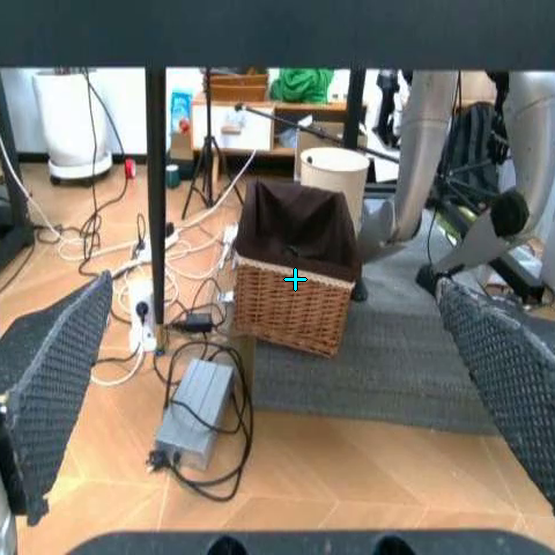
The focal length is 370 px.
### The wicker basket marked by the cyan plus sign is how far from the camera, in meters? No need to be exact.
0.96

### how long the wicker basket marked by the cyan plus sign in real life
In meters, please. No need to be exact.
0.29

